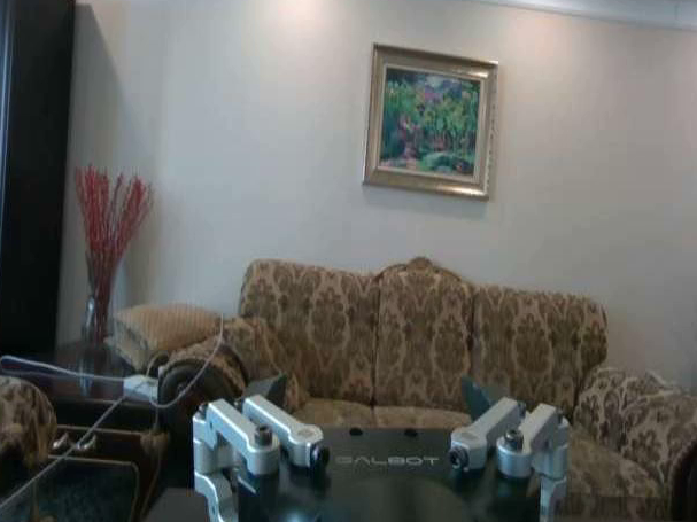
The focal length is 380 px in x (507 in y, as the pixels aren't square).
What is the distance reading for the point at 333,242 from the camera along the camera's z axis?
2.25m

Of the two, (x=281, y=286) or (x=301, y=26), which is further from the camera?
(x=301, y=26)

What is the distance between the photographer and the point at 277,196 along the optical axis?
224.7 centimetres

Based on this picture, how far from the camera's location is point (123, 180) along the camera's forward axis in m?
2.22

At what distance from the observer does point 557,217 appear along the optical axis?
2.28 m

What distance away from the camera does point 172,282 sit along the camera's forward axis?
222.7 centimetres

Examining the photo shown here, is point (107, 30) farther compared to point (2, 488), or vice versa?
point (107, 30)

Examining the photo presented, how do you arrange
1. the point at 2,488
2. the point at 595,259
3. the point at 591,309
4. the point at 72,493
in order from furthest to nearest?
1. the point at 595,259
2. the point at 591,309
3. the point at 72,493
4. the point at 2,488

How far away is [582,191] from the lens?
2.28m

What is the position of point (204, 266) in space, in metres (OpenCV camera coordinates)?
(-0.850, 0.026, 2.231)

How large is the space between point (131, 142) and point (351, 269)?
142.9 centimetres

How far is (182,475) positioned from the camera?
4.649 ft

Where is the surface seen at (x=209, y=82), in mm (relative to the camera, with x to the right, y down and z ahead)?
(-831, -806, 2251)

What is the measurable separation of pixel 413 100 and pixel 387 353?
3.826 ft

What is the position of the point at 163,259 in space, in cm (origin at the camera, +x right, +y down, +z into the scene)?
(-109.3, -0.5, 222.8)

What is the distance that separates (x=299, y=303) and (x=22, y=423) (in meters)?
1.17

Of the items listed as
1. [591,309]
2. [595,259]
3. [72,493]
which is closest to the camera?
[72,493]

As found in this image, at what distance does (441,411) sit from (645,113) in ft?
6.39

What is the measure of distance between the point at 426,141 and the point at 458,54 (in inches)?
17.92

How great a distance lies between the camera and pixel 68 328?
2.25m

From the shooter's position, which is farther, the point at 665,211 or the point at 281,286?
the point at 665,211

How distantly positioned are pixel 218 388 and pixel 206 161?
1244 millimetres

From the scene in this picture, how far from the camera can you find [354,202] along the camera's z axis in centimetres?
226.0
